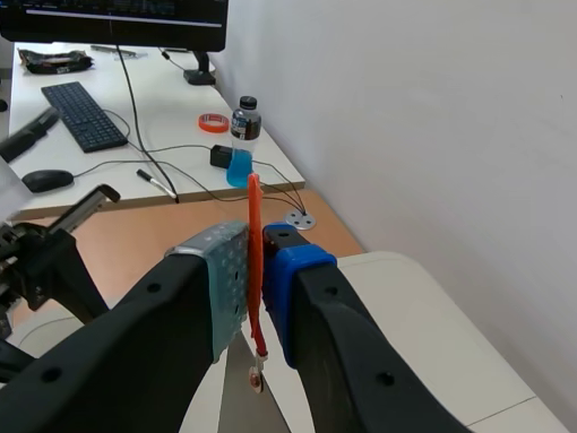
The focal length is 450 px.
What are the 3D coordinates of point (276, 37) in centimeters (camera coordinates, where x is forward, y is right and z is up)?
(127.9, -3.4, 51.1)

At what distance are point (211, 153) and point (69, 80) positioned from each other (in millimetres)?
632

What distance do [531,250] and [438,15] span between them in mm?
412

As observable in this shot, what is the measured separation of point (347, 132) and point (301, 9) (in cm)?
36.7

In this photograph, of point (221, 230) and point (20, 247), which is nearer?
point (221, 230)

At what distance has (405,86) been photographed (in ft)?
2.713

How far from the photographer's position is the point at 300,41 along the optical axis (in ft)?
3.799

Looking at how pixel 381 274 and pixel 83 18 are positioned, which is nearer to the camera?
pixel 381 274

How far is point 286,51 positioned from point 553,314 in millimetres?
940

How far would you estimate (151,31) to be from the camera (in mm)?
1304

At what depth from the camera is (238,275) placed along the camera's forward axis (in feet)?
0.391

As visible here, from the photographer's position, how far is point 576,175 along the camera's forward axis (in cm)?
56.2

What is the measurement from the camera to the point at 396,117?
2.823 ft

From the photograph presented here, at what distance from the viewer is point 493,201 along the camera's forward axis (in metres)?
0.682

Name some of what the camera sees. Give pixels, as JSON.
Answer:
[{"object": "orange handle", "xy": [255, 226]}]

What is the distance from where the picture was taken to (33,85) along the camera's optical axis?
138.2 cm

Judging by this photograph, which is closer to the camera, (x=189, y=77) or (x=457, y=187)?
(x=457, y=187)

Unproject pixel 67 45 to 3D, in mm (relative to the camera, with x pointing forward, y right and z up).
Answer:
(1636, -808, 624)
